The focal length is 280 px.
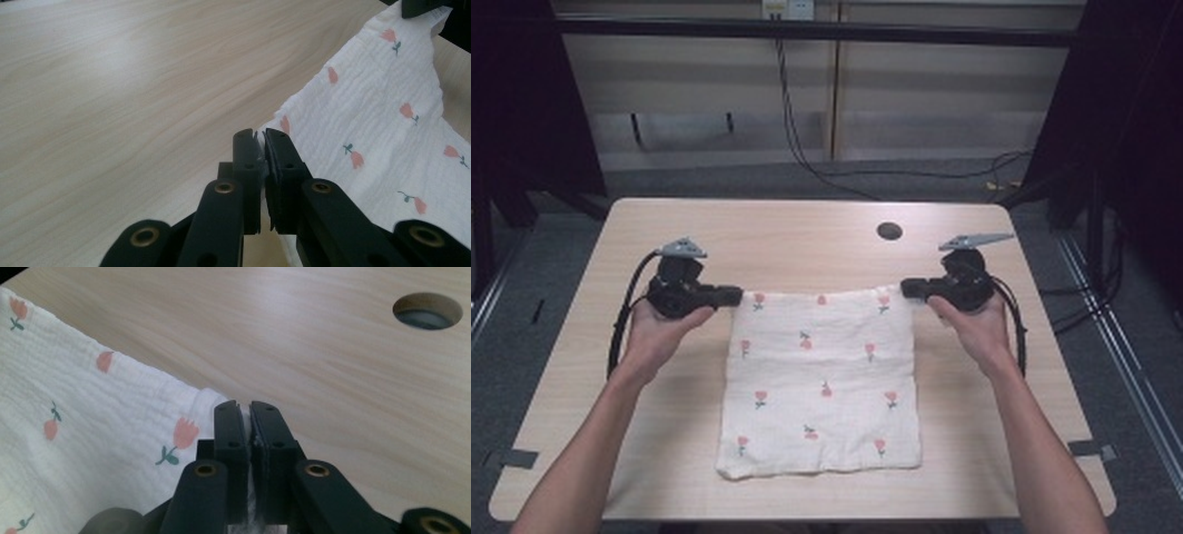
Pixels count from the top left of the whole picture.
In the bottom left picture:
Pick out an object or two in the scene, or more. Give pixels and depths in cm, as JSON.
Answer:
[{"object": "cloth", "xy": [60, 427], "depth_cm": 20.1}]

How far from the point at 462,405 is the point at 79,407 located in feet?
0.844

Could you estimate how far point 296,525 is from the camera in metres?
0.075

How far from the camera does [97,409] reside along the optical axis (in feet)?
0.607

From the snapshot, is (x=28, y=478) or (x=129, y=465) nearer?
(x=129, y=465)

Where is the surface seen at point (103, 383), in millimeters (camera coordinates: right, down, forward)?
(-89, -11, 186)

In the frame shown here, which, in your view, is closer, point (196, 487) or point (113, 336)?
point (196, 487)

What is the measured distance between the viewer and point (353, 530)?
5.3cm

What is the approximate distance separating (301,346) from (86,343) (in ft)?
0.560

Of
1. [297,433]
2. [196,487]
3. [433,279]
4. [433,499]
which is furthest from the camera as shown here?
[433,279]

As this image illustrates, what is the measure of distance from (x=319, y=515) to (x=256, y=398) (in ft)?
0.551

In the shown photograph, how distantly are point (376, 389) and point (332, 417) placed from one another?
40mm

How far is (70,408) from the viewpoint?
7.79 inches

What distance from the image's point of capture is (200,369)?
25.2 cm

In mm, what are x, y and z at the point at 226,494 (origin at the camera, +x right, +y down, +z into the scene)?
(-2, 21, 62)

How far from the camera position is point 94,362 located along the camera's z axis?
192mm

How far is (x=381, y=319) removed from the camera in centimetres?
25.0

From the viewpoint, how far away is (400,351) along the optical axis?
0.227 metres
